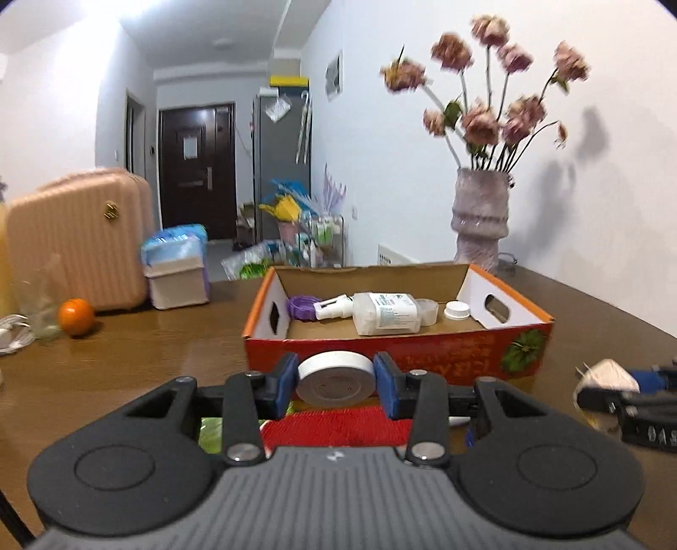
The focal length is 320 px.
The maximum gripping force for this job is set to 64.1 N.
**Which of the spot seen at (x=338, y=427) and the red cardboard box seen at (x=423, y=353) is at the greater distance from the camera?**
It would be the red cardboard box.

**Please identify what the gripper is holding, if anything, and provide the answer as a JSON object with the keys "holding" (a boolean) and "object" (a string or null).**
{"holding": true, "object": "round white lid"}

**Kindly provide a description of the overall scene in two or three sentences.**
The photo shows an indoor room with white walls, in which a brown table holds an open cardboard box containing a clear bottle and several other small items. A tall vase of flowers stands behind the box, and a suitcase is visible to the left. A dark door can be seen in the background, while a black gripper occupies the foreground.

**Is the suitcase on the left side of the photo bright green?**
No, it is a peach-beige colour.

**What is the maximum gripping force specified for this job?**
64.1 N

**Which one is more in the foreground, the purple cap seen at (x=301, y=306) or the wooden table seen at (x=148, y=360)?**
That's the wooden table.

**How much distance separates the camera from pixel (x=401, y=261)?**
Somewhere near 144.6 cm.

